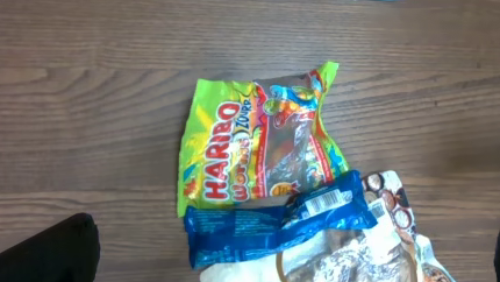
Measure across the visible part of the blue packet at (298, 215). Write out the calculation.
Physical size ≈ 17.8 cm
Edges: (188, 240), (366, 200)
Apparent size = √((366 − 188)² + (240 − 200)²) = 182 px
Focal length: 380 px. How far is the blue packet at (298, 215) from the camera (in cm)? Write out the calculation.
Distance from the camera = focal length × physical size / apparent size = 380 × 17.8 / 182 = 37.2 cm
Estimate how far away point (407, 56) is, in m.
0.455
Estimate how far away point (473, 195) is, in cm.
44.7
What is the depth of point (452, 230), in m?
0.436
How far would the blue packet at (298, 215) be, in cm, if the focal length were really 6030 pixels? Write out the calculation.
Distance from the camera = focal length × physical size / apparent size = 6030 × 17.8 / 182 = 589.7 cm
